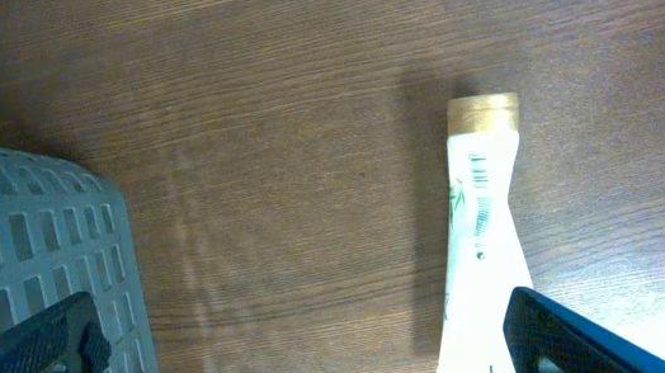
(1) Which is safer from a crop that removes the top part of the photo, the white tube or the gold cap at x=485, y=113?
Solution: The white tube
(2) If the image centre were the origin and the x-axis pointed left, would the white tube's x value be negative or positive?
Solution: Negative
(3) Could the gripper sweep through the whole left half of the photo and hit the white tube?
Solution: No
